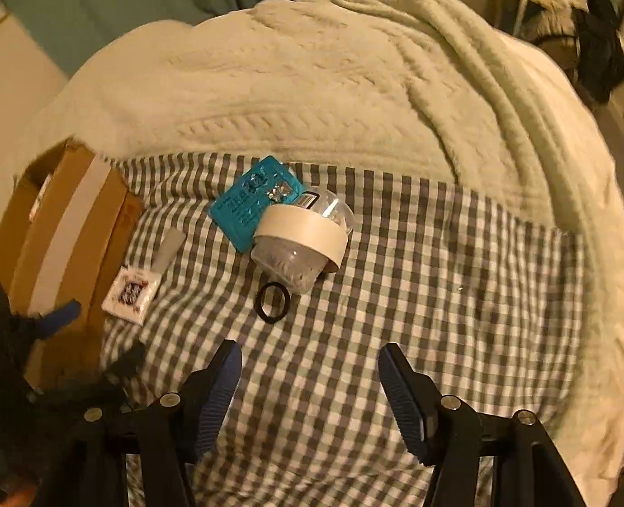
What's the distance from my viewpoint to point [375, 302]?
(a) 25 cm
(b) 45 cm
(a) 25 cm
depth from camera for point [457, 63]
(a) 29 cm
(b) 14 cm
(a) 29 cm
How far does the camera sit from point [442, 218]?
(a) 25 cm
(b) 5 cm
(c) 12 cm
(a) 25 cm
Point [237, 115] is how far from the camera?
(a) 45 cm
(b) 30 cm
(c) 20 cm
(b) 30 cm
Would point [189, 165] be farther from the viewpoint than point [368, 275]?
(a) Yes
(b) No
(a) Yes
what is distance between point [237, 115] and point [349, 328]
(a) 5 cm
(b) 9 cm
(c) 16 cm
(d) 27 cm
(d) 27 cm
